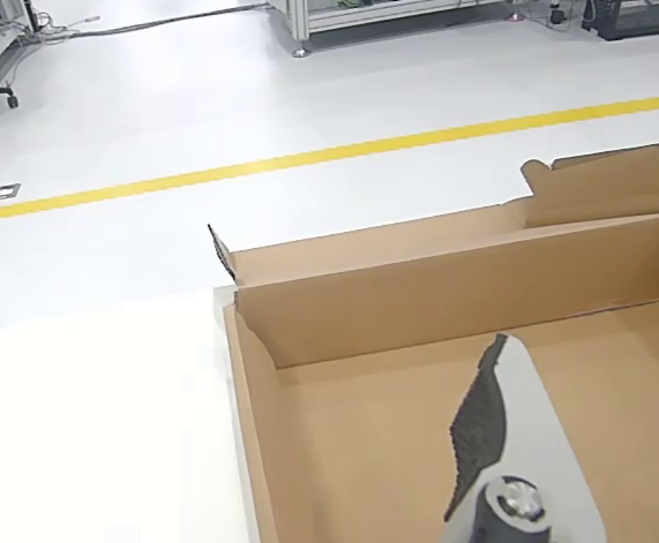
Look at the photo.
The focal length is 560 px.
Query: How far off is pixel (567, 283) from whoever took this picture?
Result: 0.432 metres.
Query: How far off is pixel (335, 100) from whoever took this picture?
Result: 2.536 metres.
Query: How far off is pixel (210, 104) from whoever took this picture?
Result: 2.600 metres.
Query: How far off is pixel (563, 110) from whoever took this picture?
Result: 2.358 metres.
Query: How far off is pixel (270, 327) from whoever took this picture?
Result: 0.390 metres.
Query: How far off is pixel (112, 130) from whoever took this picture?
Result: 2.466 metres.
